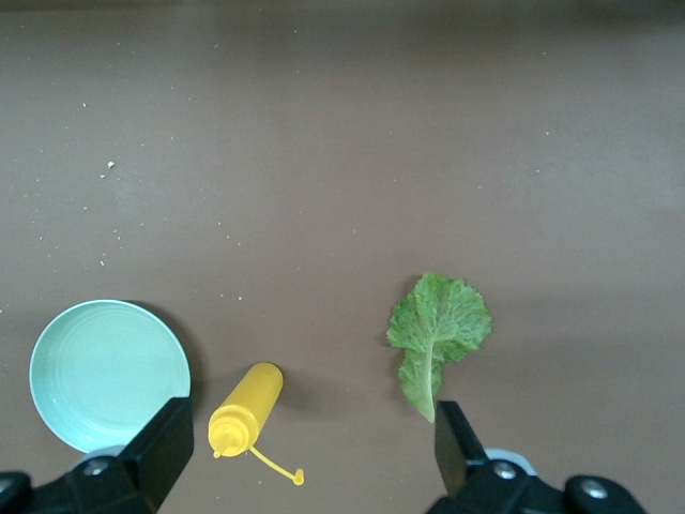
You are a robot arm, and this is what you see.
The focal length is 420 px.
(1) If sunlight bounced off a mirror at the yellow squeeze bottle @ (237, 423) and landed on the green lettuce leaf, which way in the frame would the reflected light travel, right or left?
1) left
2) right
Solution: 2
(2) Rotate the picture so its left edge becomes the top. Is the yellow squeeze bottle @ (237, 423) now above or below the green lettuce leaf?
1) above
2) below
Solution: 1
